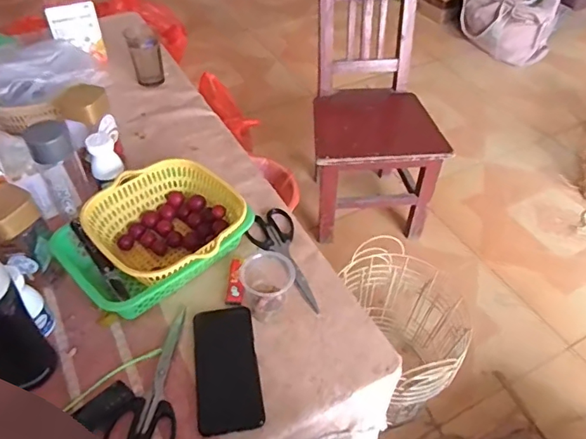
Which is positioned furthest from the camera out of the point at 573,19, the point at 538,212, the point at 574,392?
the point at 573,19

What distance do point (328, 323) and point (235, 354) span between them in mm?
131

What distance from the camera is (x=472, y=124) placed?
1695 millimetres

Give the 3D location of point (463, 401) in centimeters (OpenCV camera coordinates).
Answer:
(35.8, 38.0, 103.5)

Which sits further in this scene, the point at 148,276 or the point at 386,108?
the point at 386,108

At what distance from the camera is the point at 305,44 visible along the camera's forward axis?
2.003 m

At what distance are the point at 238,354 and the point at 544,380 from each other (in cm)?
79.3

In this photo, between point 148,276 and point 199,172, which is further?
point 199,172

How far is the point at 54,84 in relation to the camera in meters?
0.849

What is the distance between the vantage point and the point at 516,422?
993 mm

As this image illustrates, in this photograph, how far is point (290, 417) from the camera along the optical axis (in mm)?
574

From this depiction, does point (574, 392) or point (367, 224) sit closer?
point (574, 392)

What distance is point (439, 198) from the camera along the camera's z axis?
144.7 cm

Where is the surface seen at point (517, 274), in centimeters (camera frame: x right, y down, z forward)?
(57.2, 14.0, 126.1)

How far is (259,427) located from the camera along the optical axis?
56.4 centimetres

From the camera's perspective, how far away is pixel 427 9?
7.308 feet

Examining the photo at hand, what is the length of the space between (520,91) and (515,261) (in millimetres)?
877

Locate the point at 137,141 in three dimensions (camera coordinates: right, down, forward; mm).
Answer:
(-292, -146, 929)

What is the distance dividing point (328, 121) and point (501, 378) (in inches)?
29.58

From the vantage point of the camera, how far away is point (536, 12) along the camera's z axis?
186.0cm

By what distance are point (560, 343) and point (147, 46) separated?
1.128 metres

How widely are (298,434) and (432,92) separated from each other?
4.959 feet

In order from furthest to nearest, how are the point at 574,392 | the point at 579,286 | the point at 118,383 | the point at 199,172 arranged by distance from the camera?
the point at 579,286, the point at 574,392, the point at 199,172, the point at 118,383
